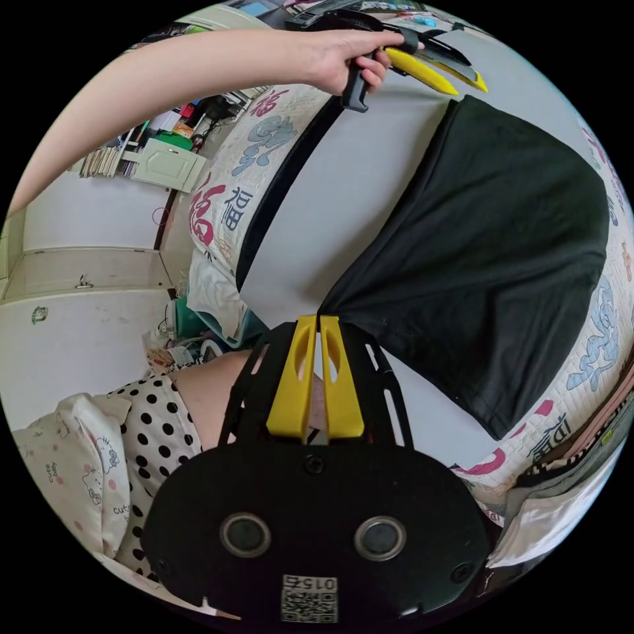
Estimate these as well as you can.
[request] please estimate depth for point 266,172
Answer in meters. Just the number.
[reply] 0.304
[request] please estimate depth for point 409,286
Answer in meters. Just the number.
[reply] 0.187
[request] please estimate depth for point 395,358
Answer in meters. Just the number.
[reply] 0.219
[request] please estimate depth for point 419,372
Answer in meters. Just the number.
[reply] 0.199
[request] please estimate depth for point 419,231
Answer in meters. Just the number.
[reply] 0.174
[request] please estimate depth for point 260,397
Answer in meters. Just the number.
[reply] 0.070
